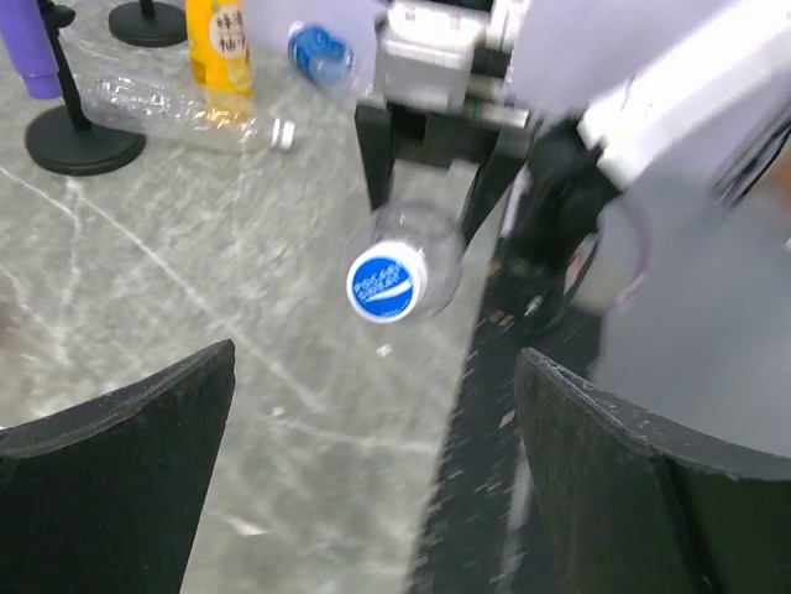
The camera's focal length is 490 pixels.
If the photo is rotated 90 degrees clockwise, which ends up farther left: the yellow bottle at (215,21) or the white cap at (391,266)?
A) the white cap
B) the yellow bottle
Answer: A
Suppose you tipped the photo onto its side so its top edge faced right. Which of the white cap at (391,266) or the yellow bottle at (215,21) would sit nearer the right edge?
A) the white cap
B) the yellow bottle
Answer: B
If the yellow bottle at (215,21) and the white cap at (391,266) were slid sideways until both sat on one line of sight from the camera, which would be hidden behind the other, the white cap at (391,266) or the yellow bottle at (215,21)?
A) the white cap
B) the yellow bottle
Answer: B
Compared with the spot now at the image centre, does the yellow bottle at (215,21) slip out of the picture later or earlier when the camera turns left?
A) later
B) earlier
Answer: A
